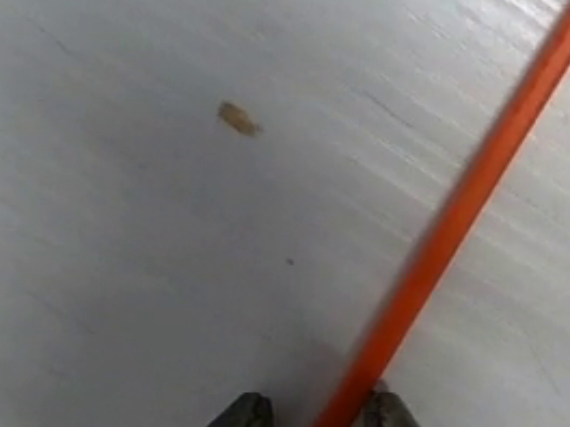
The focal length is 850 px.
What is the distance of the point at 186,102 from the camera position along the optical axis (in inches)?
5.28

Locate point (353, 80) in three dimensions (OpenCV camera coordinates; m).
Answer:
(0.010, -0.020, 0.132)

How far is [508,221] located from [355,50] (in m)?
0.036

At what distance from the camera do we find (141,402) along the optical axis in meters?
0.148

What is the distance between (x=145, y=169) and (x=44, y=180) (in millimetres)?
16

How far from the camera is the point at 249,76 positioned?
0.132 meters

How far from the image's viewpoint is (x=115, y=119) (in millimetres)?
135

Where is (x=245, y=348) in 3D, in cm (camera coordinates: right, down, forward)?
(-0.7, 2.3, 14.5)

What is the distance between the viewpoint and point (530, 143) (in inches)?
5.21

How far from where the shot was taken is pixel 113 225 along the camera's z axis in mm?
140

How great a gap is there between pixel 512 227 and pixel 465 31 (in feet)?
0.104

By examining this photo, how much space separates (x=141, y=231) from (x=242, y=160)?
0.021 metres

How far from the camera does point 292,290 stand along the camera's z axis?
14.1 centimetres

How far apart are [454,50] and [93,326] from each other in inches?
2.92

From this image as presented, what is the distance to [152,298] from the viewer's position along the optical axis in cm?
14.3

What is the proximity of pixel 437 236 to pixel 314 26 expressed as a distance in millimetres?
38

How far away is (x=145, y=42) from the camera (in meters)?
0.132

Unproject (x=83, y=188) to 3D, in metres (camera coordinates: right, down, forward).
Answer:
(-0.032, -0.004, 0.139)
